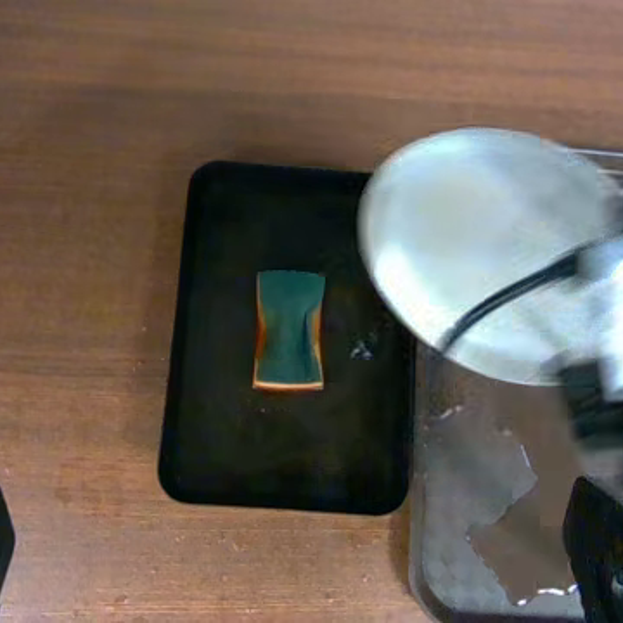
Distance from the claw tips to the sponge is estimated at 367 mm.
